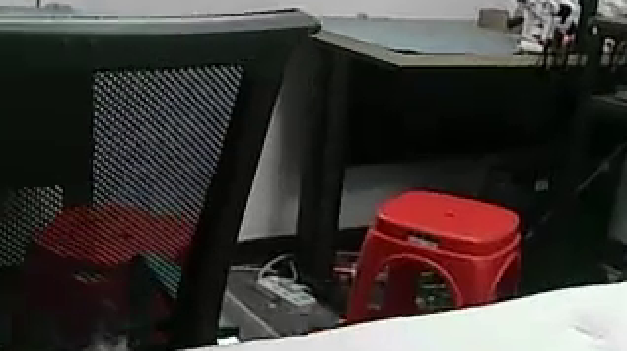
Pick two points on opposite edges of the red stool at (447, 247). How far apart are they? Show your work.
Real size ~ 31.4 cm
Edges: (358, 261), (518, 237)
Apparent size = sqrt((518 - 358)**2 + (261 - 237)**2) = 162 px
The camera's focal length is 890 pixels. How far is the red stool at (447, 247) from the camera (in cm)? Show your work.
Distance from the camera = focal length * real size / apparent size = 890 * 31.4 / 162 = 172.5 cm
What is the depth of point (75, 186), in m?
0.530
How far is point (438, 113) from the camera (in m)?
2.386
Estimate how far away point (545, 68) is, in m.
2.206
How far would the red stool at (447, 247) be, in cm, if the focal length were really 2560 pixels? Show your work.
Distance from the camera = focal length * real size / apparent size = 2560 * 31.4 / 162 = 496.2 cm
